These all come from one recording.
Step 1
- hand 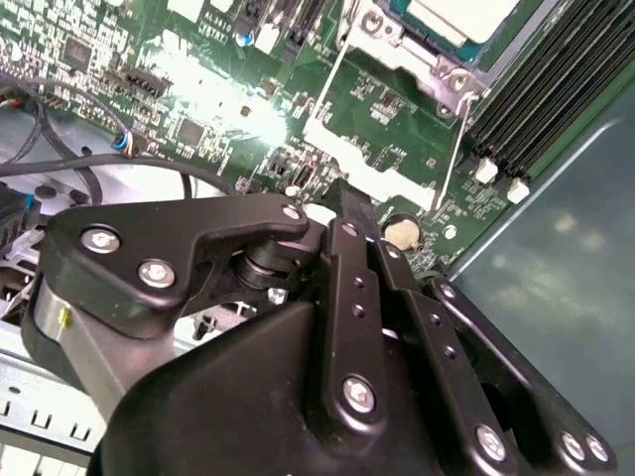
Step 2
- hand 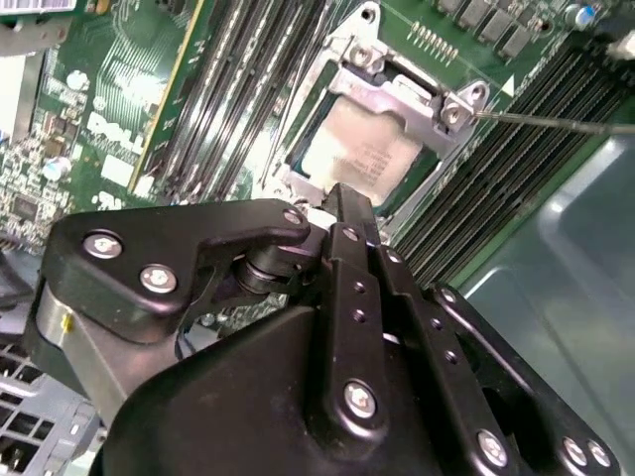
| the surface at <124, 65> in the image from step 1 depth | 180 mm |
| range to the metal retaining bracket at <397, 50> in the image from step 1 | 168 mm |
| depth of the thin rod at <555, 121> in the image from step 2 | 168 mm |
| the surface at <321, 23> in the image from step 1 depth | 168 mm |
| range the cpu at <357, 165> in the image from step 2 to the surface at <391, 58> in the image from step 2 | 46 mm |
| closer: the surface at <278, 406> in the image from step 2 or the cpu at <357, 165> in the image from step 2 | the surface at <278, 406> in the image from step 2 |
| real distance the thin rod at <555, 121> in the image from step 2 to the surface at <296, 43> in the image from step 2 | 116 mm |
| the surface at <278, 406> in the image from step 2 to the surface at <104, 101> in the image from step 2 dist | 164 mm |
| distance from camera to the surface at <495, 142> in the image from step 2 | 175 mm |
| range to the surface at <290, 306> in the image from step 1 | 91 mm |
